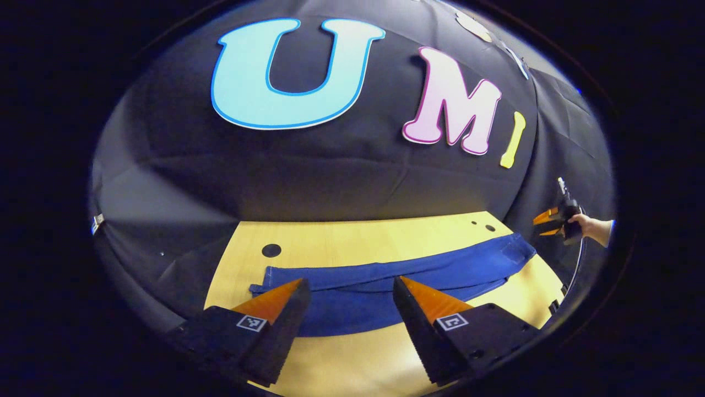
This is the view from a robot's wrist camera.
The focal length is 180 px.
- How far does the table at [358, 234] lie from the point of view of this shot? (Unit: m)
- Approximately 0.464 m
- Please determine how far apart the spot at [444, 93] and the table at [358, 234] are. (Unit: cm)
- Approximately 44.1 cm
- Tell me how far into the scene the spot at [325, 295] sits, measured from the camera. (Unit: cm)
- Approximately 29.3 cm
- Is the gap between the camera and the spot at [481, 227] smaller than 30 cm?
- No
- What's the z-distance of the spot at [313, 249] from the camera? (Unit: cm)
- Approximately 40.4 cm
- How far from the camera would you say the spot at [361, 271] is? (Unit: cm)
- Approximately 35.7 cm
